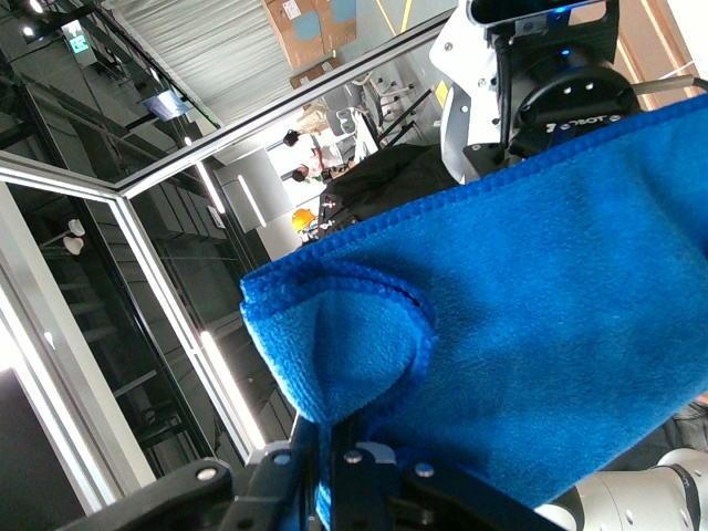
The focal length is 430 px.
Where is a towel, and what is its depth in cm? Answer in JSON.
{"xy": [507, 323], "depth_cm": 15.4}
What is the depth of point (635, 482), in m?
0.383
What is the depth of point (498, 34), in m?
0.231
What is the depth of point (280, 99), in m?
1.156
